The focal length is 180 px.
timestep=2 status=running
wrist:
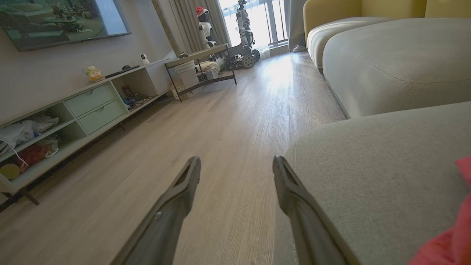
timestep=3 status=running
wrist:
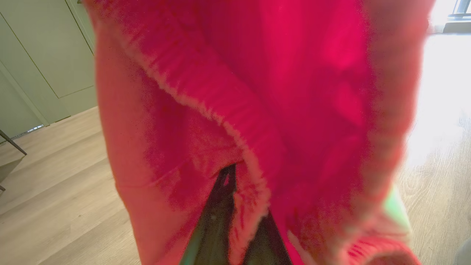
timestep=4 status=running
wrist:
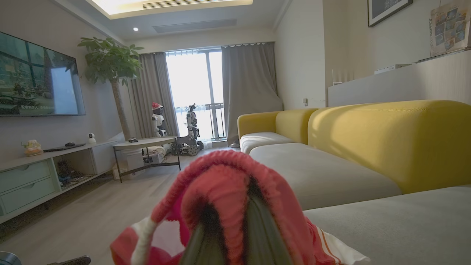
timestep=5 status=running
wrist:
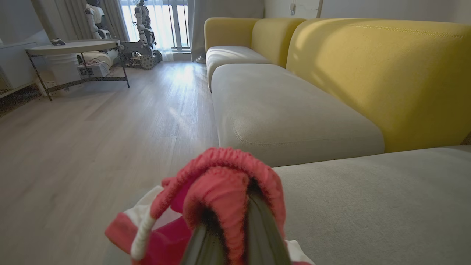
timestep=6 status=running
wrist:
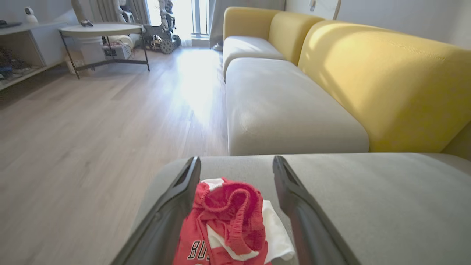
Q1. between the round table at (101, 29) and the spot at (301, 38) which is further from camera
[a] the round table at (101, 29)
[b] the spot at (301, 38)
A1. a

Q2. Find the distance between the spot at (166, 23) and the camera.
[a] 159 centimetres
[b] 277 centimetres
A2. b

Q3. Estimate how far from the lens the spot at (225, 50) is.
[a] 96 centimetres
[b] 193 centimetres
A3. b

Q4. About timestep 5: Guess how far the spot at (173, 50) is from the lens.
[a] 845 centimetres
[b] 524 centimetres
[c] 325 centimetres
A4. c

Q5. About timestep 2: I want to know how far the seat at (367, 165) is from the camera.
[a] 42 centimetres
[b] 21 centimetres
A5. b

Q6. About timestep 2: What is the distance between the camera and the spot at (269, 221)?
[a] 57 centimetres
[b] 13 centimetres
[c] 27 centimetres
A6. a

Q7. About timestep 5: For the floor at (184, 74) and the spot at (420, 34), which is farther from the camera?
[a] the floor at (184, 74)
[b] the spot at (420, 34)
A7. a

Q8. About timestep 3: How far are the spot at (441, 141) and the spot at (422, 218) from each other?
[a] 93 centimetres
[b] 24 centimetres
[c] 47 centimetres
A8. c

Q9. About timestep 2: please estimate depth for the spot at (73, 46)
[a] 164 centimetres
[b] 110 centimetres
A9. a

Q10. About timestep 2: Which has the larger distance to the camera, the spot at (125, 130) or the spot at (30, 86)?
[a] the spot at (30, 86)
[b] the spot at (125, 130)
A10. b

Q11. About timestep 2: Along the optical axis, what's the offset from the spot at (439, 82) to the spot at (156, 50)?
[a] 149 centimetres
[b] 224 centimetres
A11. b

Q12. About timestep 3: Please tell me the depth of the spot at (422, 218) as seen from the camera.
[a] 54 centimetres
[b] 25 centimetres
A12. a

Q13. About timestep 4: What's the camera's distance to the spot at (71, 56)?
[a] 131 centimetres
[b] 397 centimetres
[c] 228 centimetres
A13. c

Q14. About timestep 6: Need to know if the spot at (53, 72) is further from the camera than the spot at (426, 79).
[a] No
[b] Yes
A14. b

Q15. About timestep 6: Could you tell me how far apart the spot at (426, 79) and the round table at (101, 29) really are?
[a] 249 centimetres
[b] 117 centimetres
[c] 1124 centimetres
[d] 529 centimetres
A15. a

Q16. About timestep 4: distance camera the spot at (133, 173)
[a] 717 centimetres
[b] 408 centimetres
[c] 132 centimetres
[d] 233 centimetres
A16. d

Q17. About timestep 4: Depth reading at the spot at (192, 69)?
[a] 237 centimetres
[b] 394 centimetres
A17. b

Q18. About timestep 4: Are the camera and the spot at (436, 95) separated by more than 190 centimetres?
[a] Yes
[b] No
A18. b

